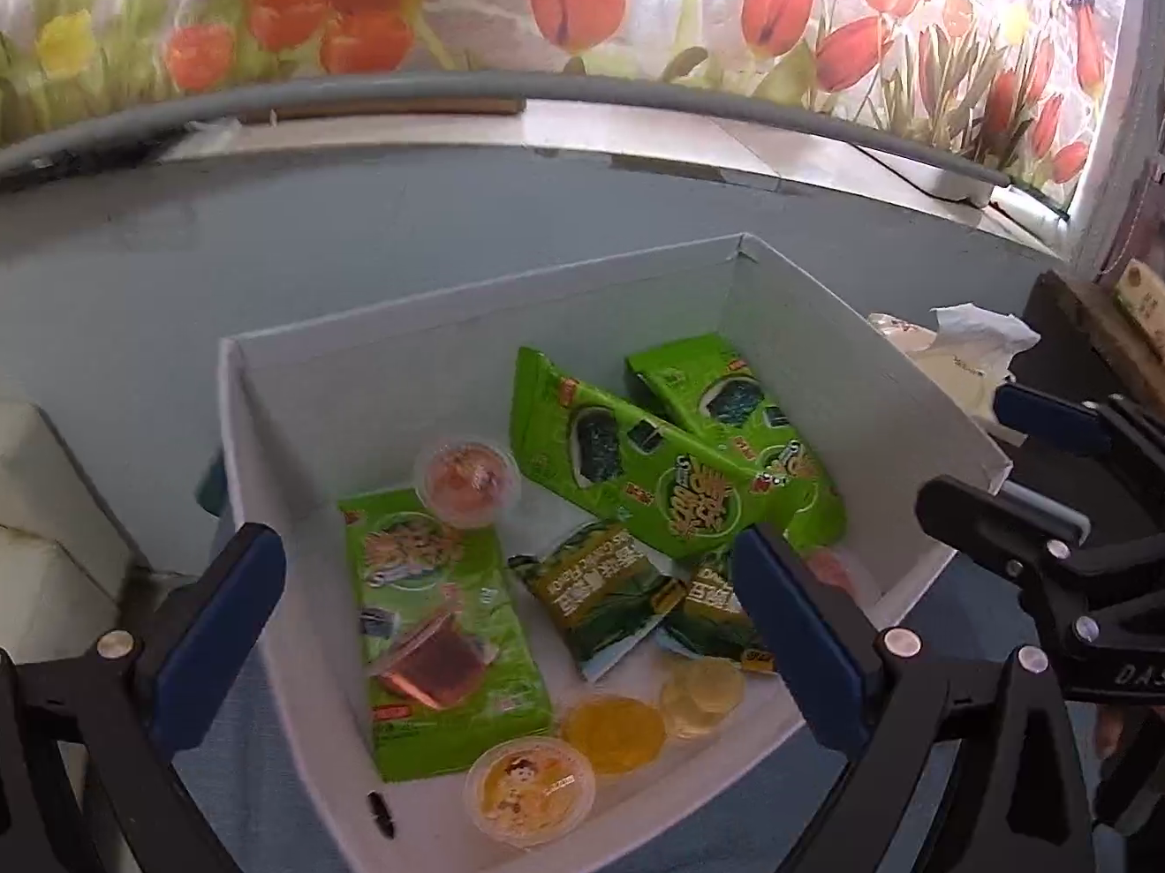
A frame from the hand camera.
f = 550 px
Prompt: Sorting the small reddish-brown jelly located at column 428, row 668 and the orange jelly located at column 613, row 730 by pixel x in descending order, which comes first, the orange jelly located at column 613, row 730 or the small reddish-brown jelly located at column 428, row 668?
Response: The orange jelly.

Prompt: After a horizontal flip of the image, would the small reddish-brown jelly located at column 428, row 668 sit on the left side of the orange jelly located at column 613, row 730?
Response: No.

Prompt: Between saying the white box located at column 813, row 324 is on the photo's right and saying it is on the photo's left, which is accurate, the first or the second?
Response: The first.

